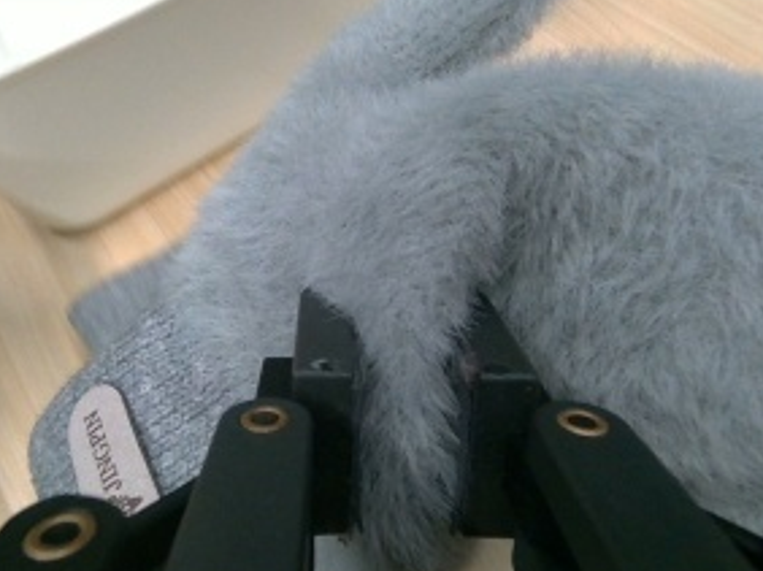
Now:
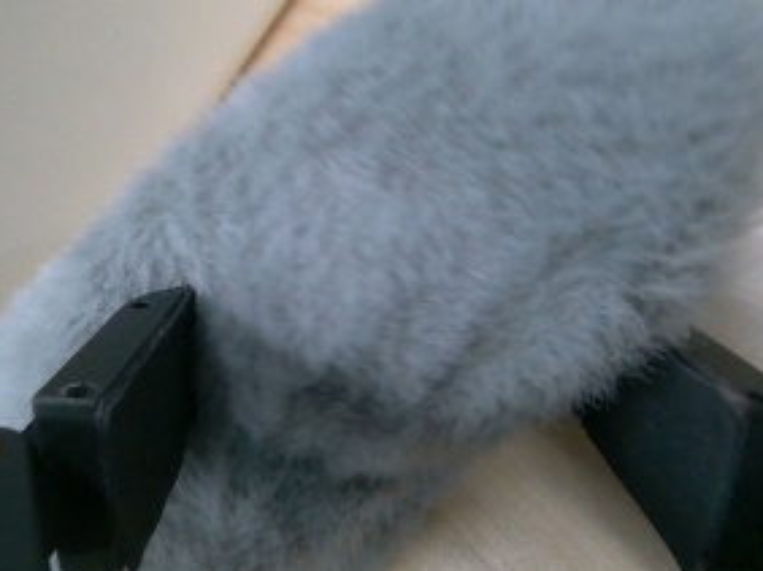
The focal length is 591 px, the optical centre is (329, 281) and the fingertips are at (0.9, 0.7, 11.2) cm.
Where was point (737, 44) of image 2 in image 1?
[696, 168]
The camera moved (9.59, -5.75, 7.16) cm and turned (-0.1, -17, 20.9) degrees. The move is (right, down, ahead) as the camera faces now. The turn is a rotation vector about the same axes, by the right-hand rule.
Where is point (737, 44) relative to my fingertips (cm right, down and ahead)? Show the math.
In image 1: (696, 168)
Lens distortion: small
Without the rotation = (696, 168) rotated by (0.1, 17, -20.9) degrees = (907, -57)
Shift in x = 907 - 737 = 170 px
Pixels from centre = 907 - 329 = 578 px
Depth = (focal length · move right - pixels from centre · move ahead) / shift = (591 · 9.59 - 578 · 7.16) / 170 = (5667.69 - 4138.48) / 170 = 1529.21 / 170 = 9.0 cm
Right of the camera = (x - centre x) · depth / focal length = (737 - 329) · 9.0 / 591 = 6.2 cm
Down from the camera = (y - centre y) · depth / focal length = (44 - 281) · 9.0 / 591 = -3.6 cm
From the fingertips = (right, down, depth) - fingertips = (6.2, -3.6, 9.0) - (0.9, 0.7, 11.2) = (5.3, -4.3, -2.2) cm
Between the fingers? no
